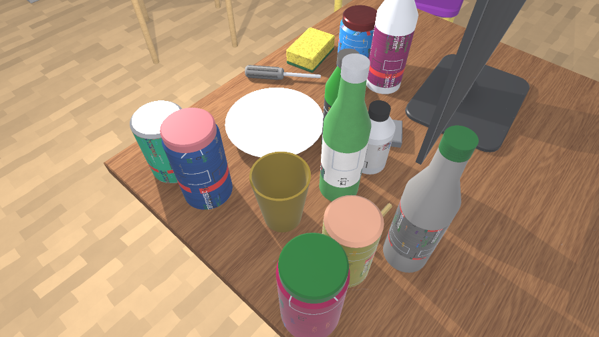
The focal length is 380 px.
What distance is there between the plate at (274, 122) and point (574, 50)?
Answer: 188.4 centimetres
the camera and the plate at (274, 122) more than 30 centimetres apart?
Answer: yes
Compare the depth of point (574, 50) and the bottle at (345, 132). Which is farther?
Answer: point (574, 50)
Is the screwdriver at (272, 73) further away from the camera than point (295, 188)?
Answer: yes
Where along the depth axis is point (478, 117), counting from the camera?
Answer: 67.1 centimetres
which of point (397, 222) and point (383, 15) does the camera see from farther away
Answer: point (383, 15)
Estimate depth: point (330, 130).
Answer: 46.9 centimetres
